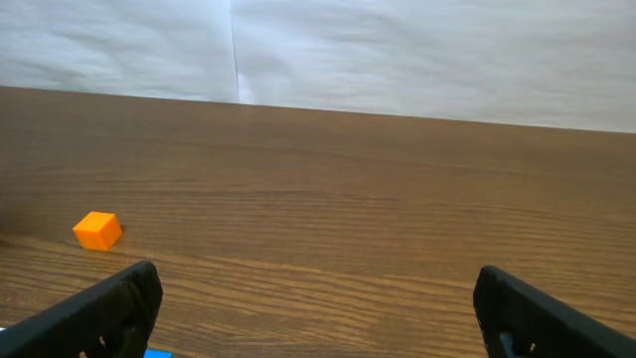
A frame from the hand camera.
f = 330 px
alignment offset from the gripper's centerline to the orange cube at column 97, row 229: Left by 21.4 centimetres and down by 11.3 centimetres.
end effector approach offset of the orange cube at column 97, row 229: 17.5 centimetres.
